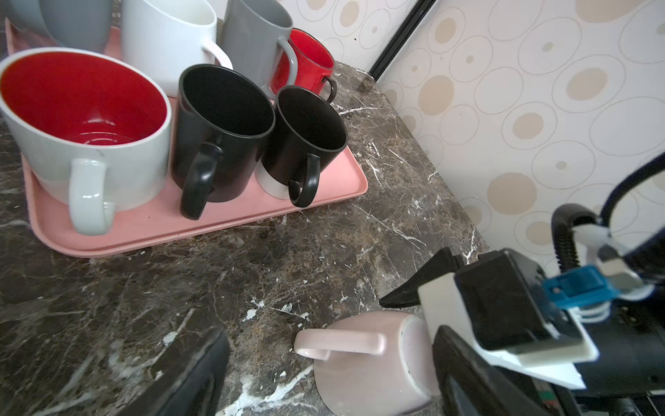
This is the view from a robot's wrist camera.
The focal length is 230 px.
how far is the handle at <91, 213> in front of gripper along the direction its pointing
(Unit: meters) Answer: The handle at <91, 213>: 0.068 meters.
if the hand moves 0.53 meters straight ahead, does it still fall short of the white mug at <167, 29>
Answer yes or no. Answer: No.
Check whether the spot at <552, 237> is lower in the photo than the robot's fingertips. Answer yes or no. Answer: No.
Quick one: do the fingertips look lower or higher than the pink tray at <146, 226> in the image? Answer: In the image, the fingertips appear lower than the pink tray at <146, 226>.
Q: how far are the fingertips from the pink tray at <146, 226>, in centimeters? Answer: That's about 19.9 centimeters.
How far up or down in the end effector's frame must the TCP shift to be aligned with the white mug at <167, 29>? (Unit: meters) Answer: Go 0.132 meters up.
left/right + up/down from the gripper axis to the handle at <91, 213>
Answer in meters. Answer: Shift 0.146 meters left and 0.021 meters up.
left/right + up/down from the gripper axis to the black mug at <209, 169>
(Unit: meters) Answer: Shift 0.090 meters left and 0.032 meters up.
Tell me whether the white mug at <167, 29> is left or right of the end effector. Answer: I'm going with left.
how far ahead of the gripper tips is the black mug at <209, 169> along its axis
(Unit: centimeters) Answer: 11.2 centimeters or so.
